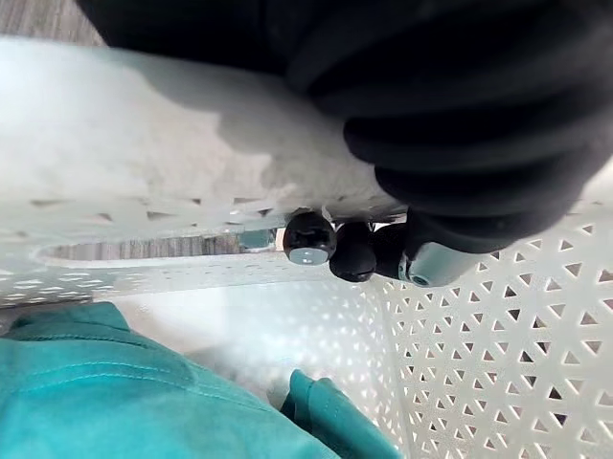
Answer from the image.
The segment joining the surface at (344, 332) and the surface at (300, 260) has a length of 154 millimetres.
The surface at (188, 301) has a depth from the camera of 200 millimetres.
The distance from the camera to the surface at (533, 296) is 135 millimetres.
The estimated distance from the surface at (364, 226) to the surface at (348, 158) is 42 millimetres.
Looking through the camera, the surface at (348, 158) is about 65 millimetres away.
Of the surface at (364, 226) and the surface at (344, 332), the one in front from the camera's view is the surface at (364, 226).
